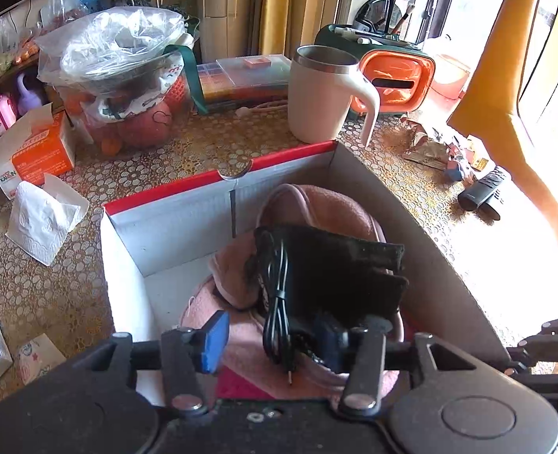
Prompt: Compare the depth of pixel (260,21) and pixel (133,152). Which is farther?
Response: pixel (260,21)

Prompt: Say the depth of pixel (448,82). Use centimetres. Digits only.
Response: 186.5

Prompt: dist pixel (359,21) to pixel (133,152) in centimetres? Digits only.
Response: 42.0

